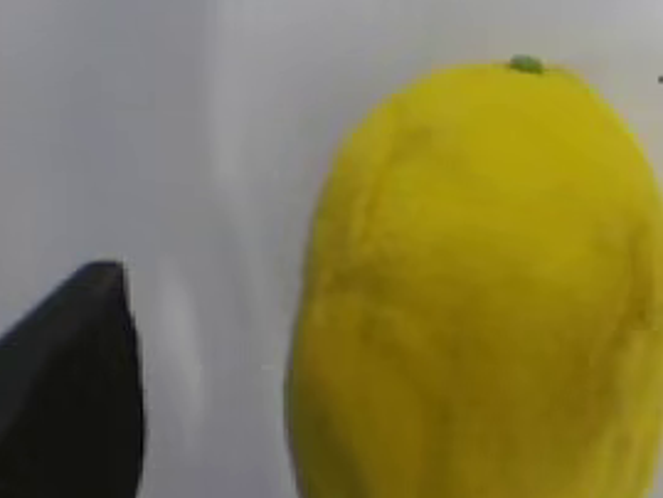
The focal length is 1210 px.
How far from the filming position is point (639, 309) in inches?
5.30

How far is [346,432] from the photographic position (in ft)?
0.453

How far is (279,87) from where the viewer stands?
18.1 cm

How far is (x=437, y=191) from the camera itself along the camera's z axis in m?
0.133

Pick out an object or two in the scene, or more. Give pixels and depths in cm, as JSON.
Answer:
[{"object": "lemon", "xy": [484, 336], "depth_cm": 13.0}]

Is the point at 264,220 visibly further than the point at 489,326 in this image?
Yes

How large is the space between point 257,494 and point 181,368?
0.023m

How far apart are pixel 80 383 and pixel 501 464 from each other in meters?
0.049

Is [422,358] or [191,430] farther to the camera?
[191,430]

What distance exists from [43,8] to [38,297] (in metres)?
0.047

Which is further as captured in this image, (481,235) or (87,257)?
(87,257)

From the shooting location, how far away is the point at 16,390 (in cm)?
9.5

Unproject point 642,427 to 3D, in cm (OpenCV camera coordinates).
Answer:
(3.6, 2.0, 14.0)

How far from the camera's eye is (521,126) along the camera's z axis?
13.4 cm

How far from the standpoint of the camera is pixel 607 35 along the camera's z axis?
16.1 cm

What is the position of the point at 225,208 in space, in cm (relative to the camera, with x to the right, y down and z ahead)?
(-1.6, -0.6, 18.8)

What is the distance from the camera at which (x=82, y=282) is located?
0.113 m

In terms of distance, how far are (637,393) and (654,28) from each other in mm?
51
